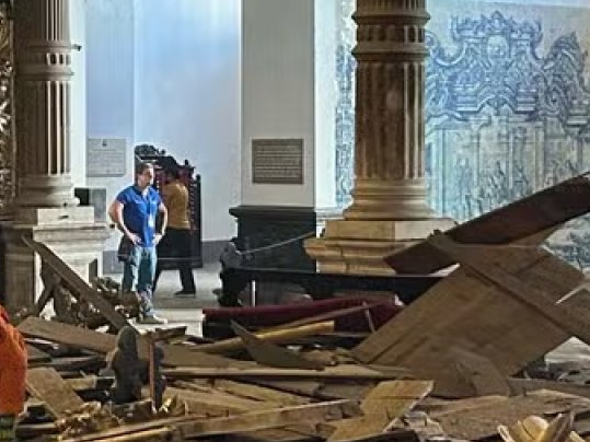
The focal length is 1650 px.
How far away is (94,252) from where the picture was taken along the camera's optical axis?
13430mm

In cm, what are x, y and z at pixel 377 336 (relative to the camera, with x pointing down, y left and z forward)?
(59, -41, 852)

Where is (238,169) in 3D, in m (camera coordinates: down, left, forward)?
(-0.66, 0.73, 21.15)

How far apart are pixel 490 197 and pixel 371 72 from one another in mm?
7686

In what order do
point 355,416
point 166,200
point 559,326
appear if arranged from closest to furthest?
point 355,416 → point 559,326 → point 166,200

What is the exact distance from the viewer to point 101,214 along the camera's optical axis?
18.3m

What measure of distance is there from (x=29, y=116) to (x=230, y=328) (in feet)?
14.9

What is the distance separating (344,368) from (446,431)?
1382mm

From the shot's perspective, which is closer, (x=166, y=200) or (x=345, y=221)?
(x=345, y=221)

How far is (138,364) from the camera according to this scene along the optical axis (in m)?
7.09

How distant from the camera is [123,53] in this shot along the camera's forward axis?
18.7 m

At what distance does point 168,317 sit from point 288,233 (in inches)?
94.8

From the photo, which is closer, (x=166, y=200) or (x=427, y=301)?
(x=427, y=301)

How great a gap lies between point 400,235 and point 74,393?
3.96 metres

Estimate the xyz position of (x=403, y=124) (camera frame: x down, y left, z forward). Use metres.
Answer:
(-0.65, -0.72, 11.20)

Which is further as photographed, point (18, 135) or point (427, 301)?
point (18, 135)

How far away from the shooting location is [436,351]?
8284 mm

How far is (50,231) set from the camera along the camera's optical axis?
13.1 meters

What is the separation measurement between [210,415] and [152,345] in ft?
1.44

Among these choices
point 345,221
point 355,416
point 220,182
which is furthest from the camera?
point 220,182

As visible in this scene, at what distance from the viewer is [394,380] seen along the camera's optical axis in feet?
25.6

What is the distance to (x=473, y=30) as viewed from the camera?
717 inches

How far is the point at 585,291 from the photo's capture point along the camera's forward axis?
8495mm
